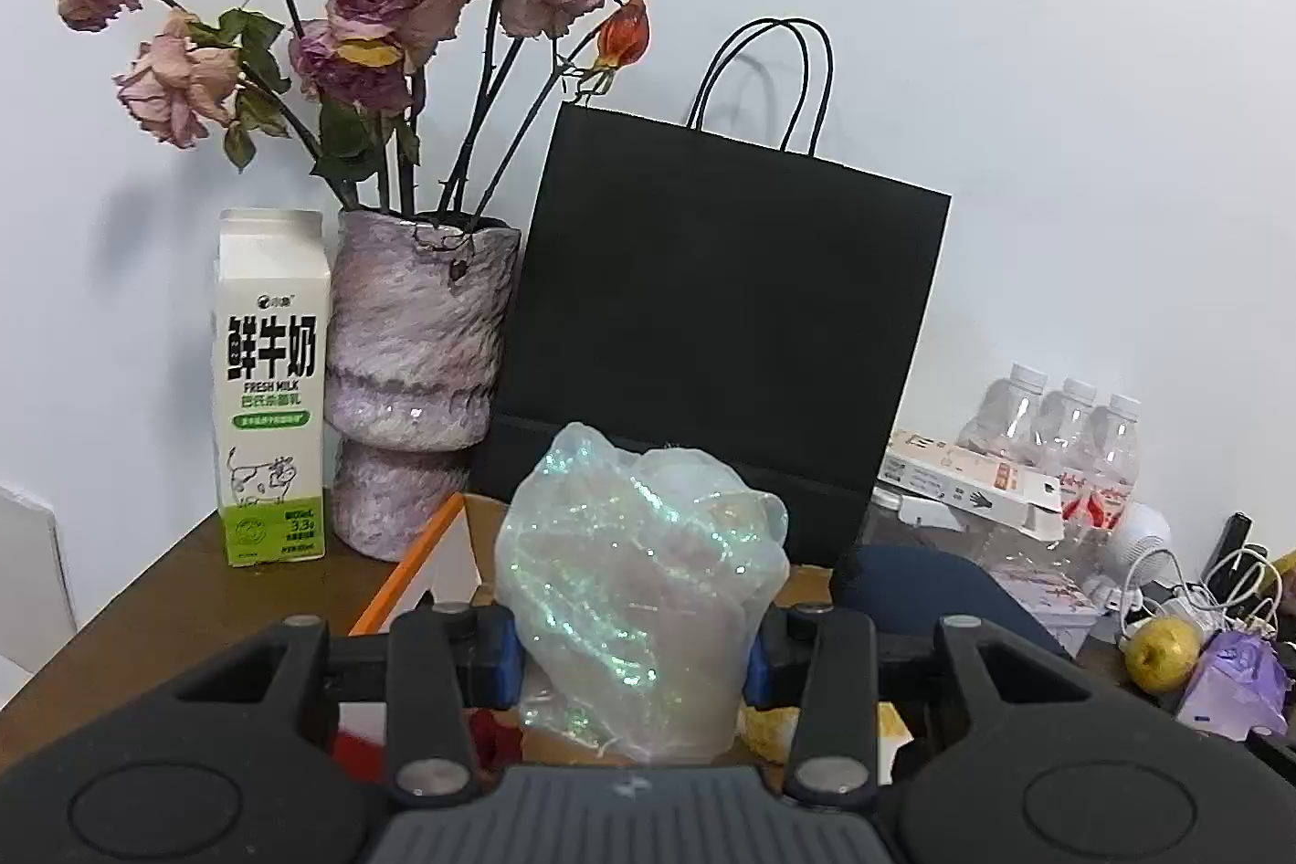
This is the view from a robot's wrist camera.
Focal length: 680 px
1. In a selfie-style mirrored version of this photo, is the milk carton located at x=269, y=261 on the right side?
yes
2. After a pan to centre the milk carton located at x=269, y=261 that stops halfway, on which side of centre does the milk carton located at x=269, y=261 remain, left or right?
left
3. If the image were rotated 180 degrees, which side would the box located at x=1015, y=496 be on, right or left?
left
